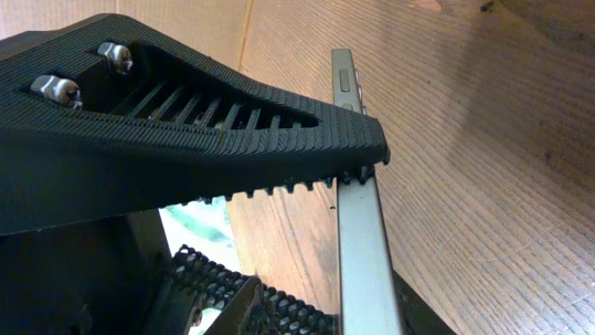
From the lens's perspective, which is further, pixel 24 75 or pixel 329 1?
pixel 329 1

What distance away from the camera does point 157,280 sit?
138 mm

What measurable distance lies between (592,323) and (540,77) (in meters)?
0.098

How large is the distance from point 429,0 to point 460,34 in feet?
0.132

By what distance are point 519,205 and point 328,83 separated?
8.68 inches

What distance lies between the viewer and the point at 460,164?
0.607 ft

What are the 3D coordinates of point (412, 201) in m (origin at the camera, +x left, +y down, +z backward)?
(-0.071, 0.021, -0.218)

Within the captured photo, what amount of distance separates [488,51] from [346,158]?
14.5 cm

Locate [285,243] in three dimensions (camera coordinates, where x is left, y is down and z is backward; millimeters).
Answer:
(13, 87, -409)

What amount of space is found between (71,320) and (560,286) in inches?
6.53

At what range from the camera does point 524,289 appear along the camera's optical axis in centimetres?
14.7

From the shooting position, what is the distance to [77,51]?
2.99 inches

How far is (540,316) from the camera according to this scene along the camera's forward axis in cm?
14.0

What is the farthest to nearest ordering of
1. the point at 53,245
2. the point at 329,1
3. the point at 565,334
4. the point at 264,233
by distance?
the point at 264,233 → the point at 329,1 → the point at 565,334 → the point at 53,245

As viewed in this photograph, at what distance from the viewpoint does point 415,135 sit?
0.219 m

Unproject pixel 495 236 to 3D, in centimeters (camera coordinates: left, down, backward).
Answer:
(-9.2, 3.2, -16.3)

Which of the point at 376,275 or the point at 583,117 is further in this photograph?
the point at 583,117

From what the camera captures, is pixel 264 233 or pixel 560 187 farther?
pixel 264 233

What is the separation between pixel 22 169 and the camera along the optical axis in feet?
0.170

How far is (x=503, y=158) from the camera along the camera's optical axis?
16.2 centimetres

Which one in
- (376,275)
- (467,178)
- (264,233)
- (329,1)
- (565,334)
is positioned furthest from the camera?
(264,233)

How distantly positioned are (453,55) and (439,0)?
0.127 feet

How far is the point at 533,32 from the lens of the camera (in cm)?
15.3
